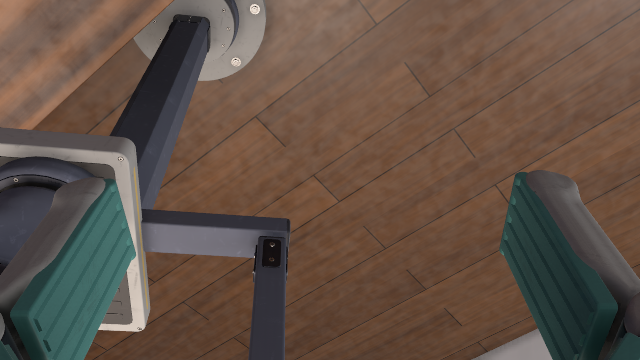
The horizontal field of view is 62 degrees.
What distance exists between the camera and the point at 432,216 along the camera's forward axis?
6.077 feet

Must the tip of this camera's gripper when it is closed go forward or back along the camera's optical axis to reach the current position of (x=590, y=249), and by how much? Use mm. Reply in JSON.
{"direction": "back", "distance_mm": 33}

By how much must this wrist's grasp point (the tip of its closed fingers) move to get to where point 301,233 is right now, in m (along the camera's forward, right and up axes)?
(1.736, -0.064, -0.180)

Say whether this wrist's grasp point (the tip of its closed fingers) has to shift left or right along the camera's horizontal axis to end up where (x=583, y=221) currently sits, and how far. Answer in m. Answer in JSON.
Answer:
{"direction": "right", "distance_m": 0.056}

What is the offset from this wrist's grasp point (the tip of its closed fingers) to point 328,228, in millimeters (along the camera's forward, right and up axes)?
(1728, 31, -162)

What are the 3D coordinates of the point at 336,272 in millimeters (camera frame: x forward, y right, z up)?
(1989, 62, -346)

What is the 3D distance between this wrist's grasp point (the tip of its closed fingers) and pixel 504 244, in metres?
0.049

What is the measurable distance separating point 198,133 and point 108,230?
1.541 m

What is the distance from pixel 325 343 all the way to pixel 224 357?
433 millimetres

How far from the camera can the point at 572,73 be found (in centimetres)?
156.1

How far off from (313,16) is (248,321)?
1.251m

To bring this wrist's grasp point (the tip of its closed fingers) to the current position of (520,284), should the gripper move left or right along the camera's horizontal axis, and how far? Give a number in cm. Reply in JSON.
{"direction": "right", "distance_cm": 4.8}

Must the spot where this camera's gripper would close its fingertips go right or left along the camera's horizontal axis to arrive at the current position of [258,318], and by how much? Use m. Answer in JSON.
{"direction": "left", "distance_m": 0.057}

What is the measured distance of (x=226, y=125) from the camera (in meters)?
1.613

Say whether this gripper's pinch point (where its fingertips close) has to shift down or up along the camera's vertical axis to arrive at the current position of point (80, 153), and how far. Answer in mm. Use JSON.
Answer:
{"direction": "up", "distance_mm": 33}

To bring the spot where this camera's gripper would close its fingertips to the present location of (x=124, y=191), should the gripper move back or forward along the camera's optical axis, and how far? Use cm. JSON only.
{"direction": "forward", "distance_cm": 39.4}

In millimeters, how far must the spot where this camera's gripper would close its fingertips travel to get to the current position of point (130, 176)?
428

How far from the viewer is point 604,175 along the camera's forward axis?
178.1 centimetres

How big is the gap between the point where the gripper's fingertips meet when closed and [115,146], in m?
0.426

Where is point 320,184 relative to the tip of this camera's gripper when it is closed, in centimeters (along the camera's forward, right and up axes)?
(161.7, 0.3, -0.6)
